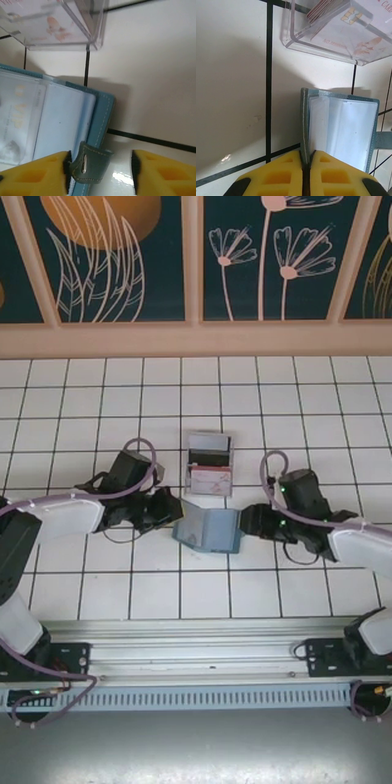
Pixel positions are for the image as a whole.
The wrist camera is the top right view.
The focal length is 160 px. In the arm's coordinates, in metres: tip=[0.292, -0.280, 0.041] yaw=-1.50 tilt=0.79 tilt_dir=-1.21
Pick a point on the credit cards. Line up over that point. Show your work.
Credit cards: pixel (370, 21)
Where the gripper would land: (274, 140)
Offset right in the picture ≈ 0.051 m
Offset up in the picture ≈ 0.080 m
Picture right, in the arm's axes = (cos(yaw), sin(yaw)) = (cos(-1.50), sin(-1.50)) = (0.071, -0.997)
Picture up, in the arm's axes = (-sin(yaw), cos(yaw)) = (0.997, 0.071)
Move = offset right * picture right + offset up * picture up = 0.051 * (0.071, -0.997) + 0.080 * (0.997, 0.071) = (0.083, -0.045) m
New position = tip + move = (0.292, -0.280) + (0.083, -0.045) = (0.375, -0.325) m
Length of the move = sqrt(0.083^2 + (-0.045)^2) = 0.094 m
Lined up before moving (within 0.02 m)? 0.094 >= 0.02, so no
